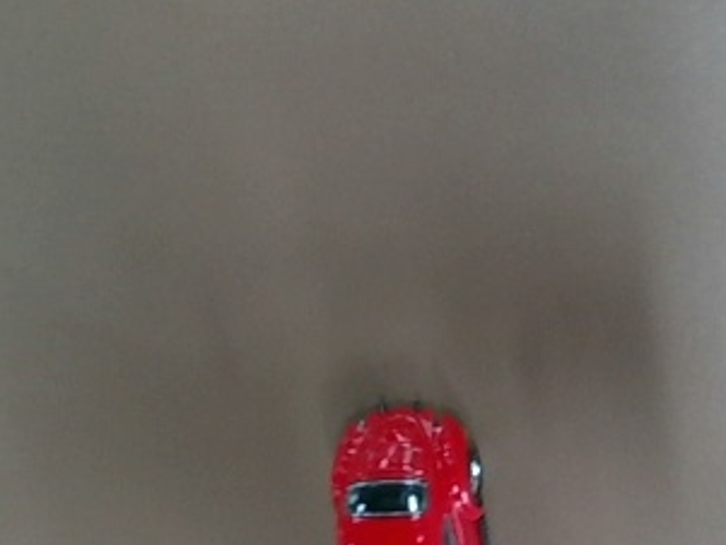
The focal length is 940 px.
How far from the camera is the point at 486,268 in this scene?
9.22 inches

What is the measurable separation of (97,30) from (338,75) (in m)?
0.07

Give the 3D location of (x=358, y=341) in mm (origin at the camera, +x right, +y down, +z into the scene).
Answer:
(-1, 19, 247)

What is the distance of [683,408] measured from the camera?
0.723 feet

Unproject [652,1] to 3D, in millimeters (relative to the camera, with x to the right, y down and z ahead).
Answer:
(66, -61, 219)

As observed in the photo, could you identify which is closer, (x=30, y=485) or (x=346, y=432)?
(x=346, y=432)

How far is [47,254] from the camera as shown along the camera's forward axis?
275mm

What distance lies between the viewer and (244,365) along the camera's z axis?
25.9cm

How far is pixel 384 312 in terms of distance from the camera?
24.5 centimetres

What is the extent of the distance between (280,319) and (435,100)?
70 millimetres

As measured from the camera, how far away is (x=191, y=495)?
0.27 meters

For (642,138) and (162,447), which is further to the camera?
(162,447)

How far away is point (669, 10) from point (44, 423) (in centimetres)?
20.8

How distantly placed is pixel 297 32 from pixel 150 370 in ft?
0.33

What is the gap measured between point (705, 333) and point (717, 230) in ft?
0.08

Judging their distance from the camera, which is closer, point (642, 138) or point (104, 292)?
point (642, 138)

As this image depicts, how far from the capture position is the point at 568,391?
22.9 cm

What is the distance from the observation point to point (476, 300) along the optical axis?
9.26 inches

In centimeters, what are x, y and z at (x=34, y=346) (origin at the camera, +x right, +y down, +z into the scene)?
(-9.8, 2.2, 28.1)

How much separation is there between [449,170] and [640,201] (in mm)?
47

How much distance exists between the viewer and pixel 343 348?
249mm
